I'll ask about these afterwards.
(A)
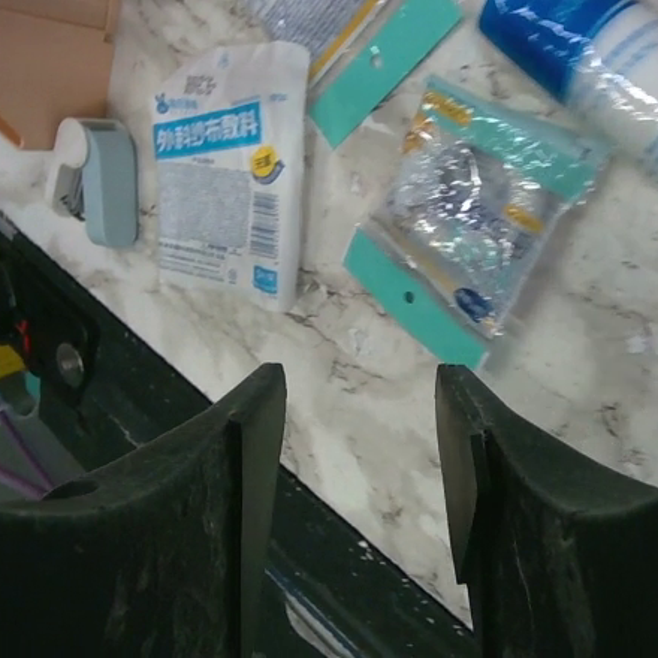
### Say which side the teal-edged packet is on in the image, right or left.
right

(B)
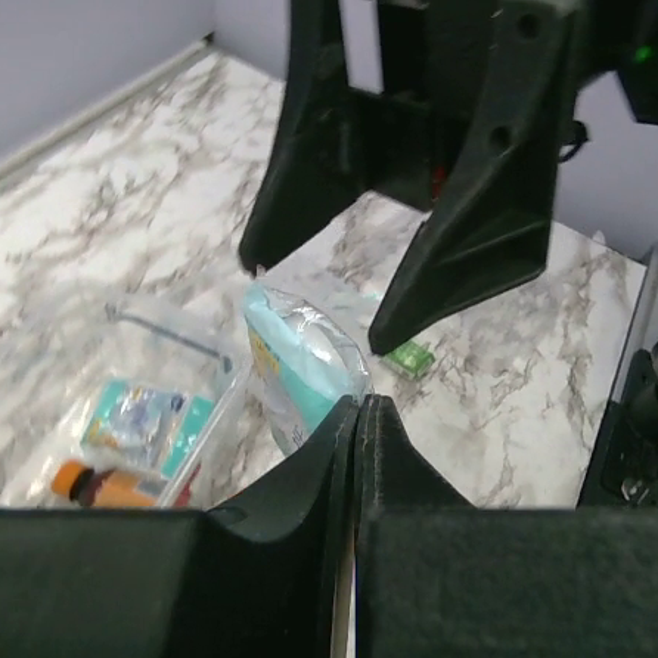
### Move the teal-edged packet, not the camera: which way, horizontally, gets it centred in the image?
right

